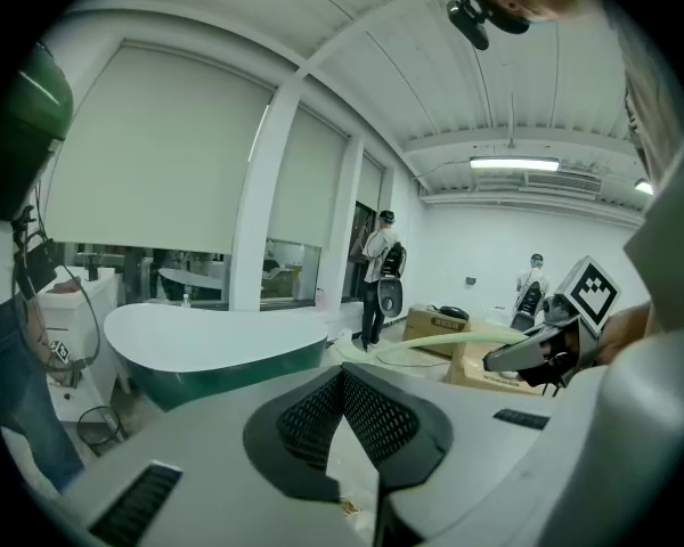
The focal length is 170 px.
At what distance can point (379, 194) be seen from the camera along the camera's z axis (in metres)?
2.463

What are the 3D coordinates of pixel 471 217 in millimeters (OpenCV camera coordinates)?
(2539, -1129, 2824)

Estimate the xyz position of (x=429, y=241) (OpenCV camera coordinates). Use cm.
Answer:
(181.0, -68.4, 331.5)

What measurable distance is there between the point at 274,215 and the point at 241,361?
1.206 meters

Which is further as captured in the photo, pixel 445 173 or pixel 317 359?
pixel 445 173

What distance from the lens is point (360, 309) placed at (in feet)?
7.427

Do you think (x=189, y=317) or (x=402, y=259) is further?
(x=402, y=259)

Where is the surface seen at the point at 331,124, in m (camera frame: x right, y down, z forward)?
(-0.130, -1.698, 1.609)

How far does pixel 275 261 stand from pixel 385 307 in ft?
4.256

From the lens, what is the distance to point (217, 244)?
1.124 meters

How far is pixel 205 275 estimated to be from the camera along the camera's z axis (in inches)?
54.56

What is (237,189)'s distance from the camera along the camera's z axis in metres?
1.156

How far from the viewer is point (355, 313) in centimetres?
215.9

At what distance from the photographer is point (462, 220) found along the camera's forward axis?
9.603 ft

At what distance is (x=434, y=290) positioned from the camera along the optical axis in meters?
3.206

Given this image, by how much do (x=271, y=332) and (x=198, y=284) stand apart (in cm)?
87.4

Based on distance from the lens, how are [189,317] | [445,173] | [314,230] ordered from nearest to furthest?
1. [189,317]
2. [314,230]
3. [445,173]

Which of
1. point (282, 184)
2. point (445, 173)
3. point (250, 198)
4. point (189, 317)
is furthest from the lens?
point (445, 173)

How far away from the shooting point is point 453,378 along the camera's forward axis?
105.1cm

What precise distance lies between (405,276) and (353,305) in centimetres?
126.0

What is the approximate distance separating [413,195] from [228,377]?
351.1 centimetres

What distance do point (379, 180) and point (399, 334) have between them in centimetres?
242.0

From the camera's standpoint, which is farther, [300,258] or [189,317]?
[300,258]
